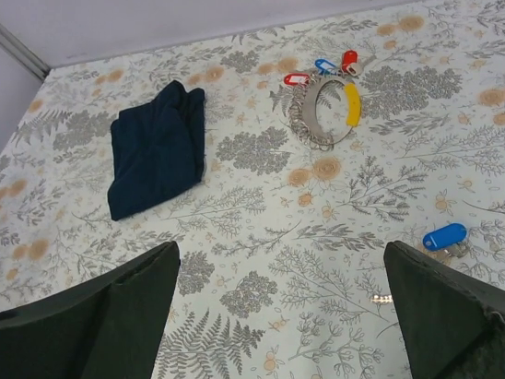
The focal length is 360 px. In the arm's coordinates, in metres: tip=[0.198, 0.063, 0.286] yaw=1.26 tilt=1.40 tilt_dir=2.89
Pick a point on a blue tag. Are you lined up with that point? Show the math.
Blue tag: at (444, 237)
Spot straight below the gripper: (364, 344)
Gap right in the image ≈ 0.101 m
Gap up in the image ≈ 0.108 m
Image right, in the arm's axes = (cos(yaw), sin(yaw)) = (cos(1.26), sin(1.26)) = (0.306, 0.952)
Image up, in the arm's axes = (-sin(yaw), cos(yaw)) = (-0.952, 0.306)
Move = gap right * image right + gap up * image up = 0.101 * (0.306, 0.952) + 0.108 * (-0.952, 0.306) = (-0.072, 0.129) m
Target = tip + move = (0.198, 0.063) + (-0.072, 0.129) = (0.126, 0.192) m
Length of the move = sqrt((-0.072)^2 + 0.129^2) = 0.148 m
Lined up (within 0.02 m)? 0.148 >= 0.02, so no
